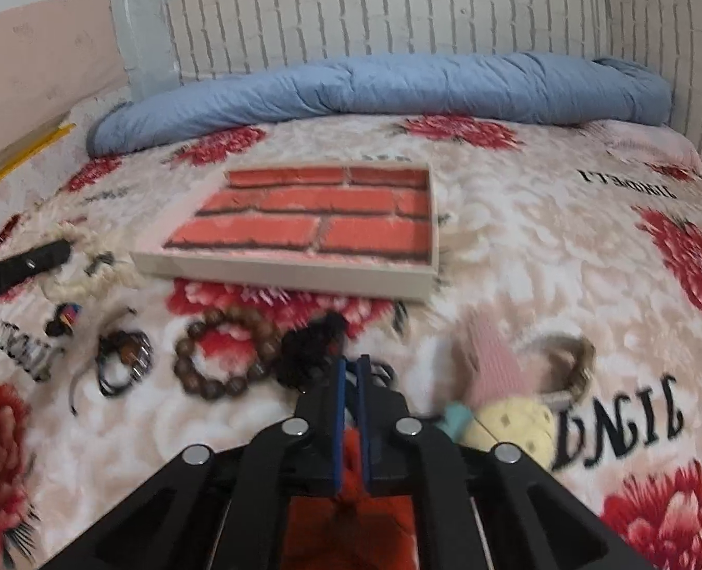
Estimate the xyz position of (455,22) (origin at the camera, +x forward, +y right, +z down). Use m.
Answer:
(0.838, 0.391, -0.962)

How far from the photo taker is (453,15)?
817 mm

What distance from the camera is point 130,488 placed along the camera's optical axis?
14.8 cm

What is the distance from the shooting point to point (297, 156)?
0.56 metres

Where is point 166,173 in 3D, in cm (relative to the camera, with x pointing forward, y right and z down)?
(60.8, -41.5, -25.1)

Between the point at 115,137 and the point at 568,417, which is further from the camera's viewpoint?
the point at 115,137

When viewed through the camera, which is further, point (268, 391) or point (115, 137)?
point (115, 137)

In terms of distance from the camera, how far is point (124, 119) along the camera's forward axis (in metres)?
0.82

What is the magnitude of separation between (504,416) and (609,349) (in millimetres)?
149

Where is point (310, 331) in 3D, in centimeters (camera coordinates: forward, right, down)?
(22.9, -2.9, 3.3)

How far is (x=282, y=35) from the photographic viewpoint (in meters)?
0.94

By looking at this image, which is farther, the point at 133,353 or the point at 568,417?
the point at 133,353

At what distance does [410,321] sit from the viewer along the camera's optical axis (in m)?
0.26

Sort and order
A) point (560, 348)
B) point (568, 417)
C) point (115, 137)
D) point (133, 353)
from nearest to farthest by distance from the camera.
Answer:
point (568, 417) → point (560, 348) → point (133, 353) → point (115, 137)

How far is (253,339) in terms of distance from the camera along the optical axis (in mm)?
252

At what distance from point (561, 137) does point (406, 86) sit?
1.368 ft

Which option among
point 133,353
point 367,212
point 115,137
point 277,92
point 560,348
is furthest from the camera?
point 115,137

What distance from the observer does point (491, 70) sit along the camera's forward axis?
2.179 feet

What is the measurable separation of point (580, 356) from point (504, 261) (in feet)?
0.46

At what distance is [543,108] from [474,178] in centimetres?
50.0

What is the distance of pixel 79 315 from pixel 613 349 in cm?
55.7

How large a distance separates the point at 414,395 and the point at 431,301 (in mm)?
94

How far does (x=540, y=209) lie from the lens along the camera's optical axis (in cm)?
35.7
